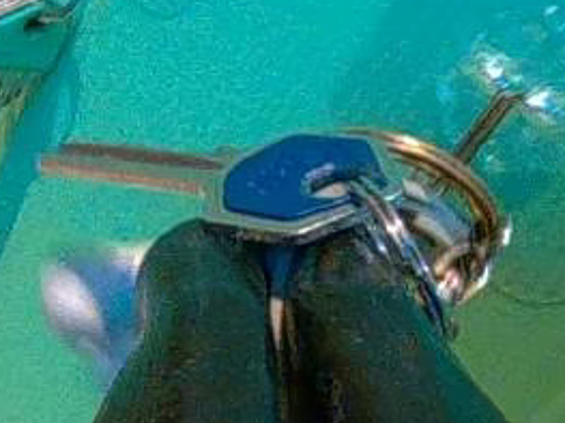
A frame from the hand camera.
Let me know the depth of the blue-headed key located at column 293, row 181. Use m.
0.099 metres from the camera.
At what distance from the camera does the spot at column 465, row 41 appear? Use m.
Approximately 0.135 metres.
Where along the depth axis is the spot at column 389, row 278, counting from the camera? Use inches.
3.4 inches, roughly.
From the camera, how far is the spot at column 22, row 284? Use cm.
The camera is 20.0 centimetres from the spot at column 22, row 284.
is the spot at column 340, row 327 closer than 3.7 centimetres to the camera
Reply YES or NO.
NO
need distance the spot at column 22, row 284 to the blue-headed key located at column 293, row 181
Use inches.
~4.8 inches
